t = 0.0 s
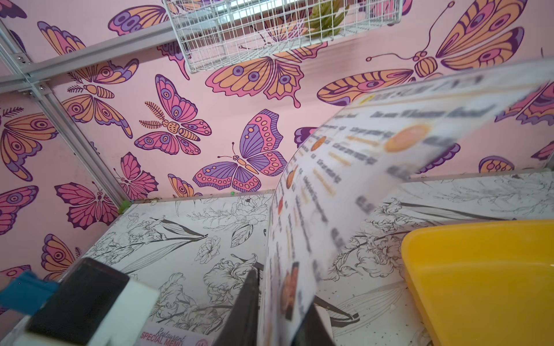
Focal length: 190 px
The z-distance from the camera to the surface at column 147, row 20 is 407 mm.
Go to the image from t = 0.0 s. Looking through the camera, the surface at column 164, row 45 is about 428 mm away.
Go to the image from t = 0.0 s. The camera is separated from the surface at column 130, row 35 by 394 mm.
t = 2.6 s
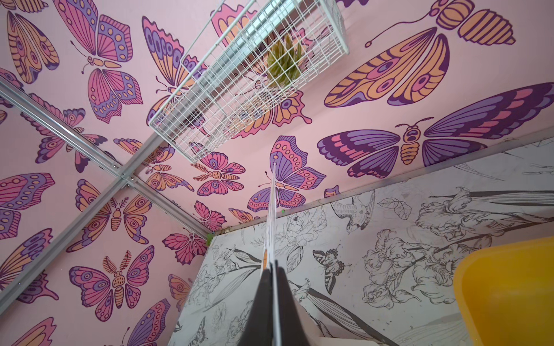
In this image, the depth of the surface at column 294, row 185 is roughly 564 mm.
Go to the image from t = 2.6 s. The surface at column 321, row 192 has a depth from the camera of 557 mm.
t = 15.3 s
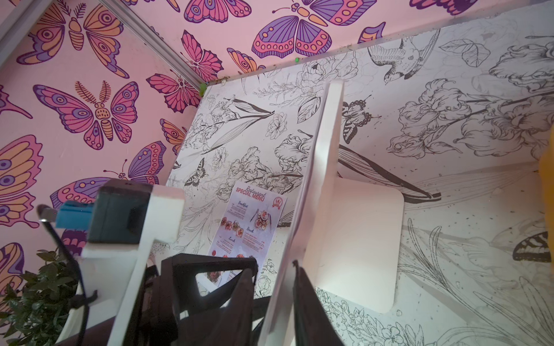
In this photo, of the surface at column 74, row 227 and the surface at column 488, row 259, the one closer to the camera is the surface at column 74, row 227.
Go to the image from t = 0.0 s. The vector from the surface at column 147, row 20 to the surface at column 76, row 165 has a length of 458 mm.
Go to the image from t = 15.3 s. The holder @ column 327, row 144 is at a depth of 113 mm.
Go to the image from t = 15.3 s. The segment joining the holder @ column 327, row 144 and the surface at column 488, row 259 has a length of 246 mm.
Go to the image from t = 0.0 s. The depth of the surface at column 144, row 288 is 110 mm.
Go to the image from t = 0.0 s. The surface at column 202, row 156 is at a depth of 563 mm.
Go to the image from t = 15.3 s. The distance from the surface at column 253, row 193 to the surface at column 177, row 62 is 546 mm.
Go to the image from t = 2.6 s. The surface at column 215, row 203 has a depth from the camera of 717 mm.
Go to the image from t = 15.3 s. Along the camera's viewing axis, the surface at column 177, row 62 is 664 mm out.
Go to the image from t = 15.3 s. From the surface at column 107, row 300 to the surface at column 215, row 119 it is 524 mm.
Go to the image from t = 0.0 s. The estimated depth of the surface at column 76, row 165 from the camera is 577 mm.
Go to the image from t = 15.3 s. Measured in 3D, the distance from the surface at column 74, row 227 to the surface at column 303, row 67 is 483 mm.
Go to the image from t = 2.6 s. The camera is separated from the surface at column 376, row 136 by 416 mm.
